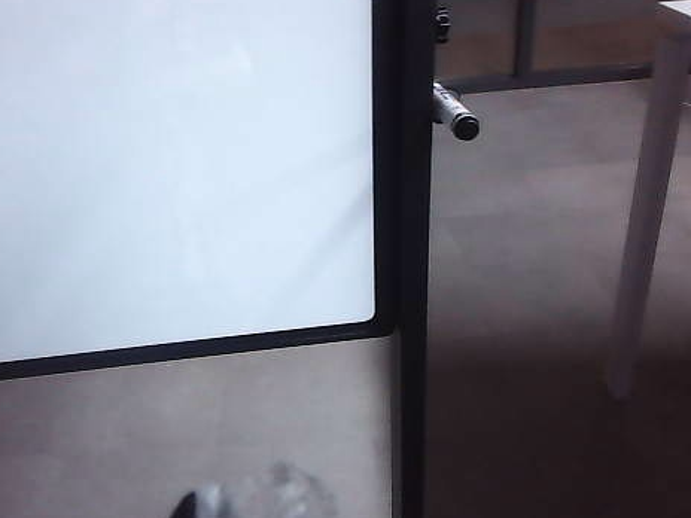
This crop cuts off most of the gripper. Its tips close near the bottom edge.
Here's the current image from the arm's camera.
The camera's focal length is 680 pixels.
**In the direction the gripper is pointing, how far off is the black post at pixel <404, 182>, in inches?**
14.1

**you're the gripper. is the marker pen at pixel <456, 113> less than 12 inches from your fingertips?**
no

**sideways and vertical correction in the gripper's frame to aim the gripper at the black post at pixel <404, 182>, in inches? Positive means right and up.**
3.7, -5.1

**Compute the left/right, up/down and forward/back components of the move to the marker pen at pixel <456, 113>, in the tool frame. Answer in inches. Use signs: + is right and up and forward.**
4.8, -3.1, 14.0

